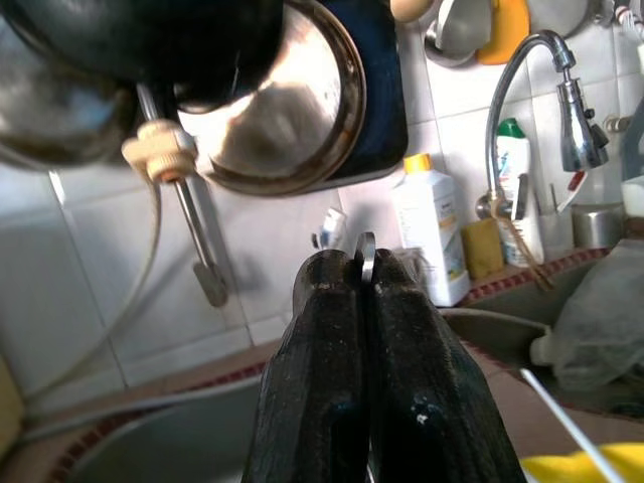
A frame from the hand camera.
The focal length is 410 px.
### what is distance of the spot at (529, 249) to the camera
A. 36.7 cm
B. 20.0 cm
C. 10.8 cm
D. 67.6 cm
D.

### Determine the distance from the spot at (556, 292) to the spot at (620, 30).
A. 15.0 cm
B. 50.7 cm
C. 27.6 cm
B.

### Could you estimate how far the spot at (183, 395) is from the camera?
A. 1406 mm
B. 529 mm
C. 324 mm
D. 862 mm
B.

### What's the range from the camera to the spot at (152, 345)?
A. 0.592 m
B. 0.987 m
A.

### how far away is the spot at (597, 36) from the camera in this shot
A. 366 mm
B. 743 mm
B.

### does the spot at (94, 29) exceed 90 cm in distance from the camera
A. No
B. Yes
A.

